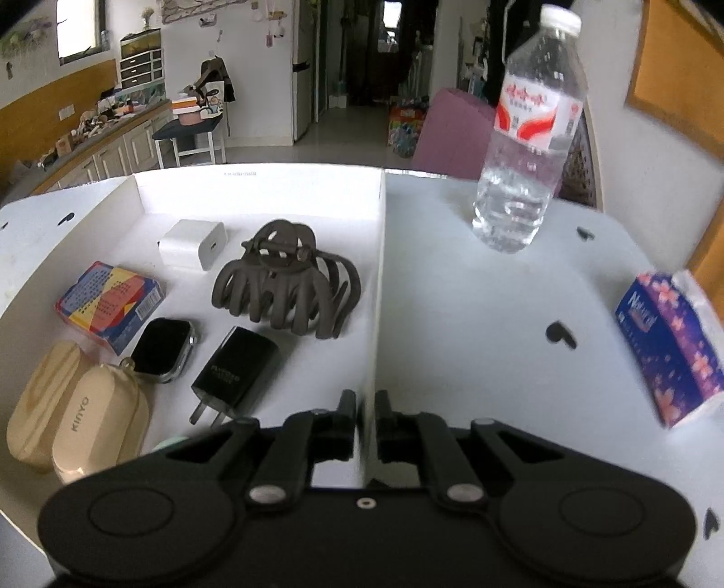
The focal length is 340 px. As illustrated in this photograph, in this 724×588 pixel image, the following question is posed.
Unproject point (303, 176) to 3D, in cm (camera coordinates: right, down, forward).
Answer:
(-5.9, -12.3, 28.0)

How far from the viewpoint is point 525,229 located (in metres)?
0.270

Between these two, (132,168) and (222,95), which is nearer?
(222,95)

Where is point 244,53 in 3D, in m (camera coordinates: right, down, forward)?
(-0.944, -1.959, 1.829)

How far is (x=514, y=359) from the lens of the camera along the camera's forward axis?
20.7 centimetres

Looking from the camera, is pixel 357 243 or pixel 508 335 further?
pixel 357 243

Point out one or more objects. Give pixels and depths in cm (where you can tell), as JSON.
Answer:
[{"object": "blue tissue pack", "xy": [669, 353]}, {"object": "white charger", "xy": [195, 244], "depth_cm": 22.2}, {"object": "smartwatch", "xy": [162, 348], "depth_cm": 17.8}, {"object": "water bottle", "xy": [527, 131]}, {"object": "white box", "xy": [378, 253]}, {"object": "black charger", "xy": [233, 373], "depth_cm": 16.1}]

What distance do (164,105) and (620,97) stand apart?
2923 millimetres

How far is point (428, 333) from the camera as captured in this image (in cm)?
21.9

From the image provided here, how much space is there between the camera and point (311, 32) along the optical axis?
2.076 meters

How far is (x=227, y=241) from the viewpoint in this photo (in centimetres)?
27.2

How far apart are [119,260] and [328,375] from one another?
0.236m

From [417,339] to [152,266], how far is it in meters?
0.228

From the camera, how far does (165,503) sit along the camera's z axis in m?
0.045

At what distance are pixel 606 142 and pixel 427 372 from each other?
1.702 ft

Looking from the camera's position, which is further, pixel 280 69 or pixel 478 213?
pixel 280 69

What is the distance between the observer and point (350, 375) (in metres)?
0.191

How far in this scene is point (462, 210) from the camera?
337 mm
